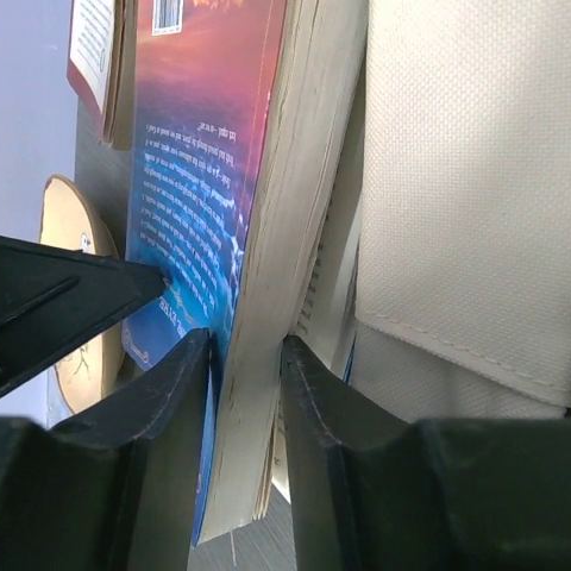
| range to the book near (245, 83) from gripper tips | 76 millimeters |
